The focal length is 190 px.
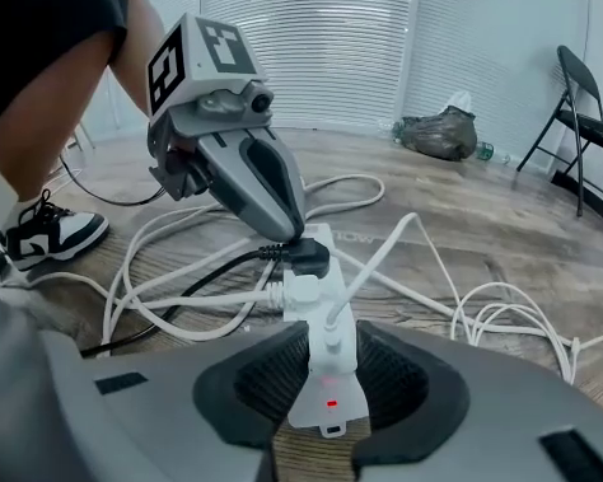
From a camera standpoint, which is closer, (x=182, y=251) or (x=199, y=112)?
(x=199, y=112)

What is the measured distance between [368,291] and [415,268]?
0.08 metres

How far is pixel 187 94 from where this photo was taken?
0.353 ft

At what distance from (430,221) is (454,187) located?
0.23m

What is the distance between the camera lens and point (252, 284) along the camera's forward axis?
0.727ft

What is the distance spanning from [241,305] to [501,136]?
4.494ft

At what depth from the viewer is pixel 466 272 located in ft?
0.66

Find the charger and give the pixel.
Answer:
[326,331]

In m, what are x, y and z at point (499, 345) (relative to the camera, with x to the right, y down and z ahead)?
(0.199, 0.117, 0.125)

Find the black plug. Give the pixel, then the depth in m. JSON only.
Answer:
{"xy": [300, 257], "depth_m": 0.160}

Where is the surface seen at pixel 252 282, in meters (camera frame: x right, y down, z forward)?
(-0.057, 0.049, 0.223)

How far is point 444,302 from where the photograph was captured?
17.7 centimetres

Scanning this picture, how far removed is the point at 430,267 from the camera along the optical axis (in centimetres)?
21.5

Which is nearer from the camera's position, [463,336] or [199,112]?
[199,112]

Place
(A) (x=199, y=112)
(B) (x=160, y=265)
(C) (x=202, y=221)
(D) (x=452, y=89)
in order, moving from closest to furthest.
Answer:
1. (A) (x=199, y=112)
2. (B) (x=160, y=265)
3. (C) (x=202, y=221)
4. (D) (x=452, y=89)

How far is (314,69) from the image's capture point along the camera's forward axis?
2.427 feet

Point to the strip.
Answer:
[327, 405]

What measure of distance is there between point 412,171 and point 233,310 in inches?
21.31

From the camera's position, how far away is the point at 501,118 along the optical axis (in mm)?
561

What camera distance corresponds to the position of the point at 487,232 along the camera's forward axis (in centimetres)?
25.7
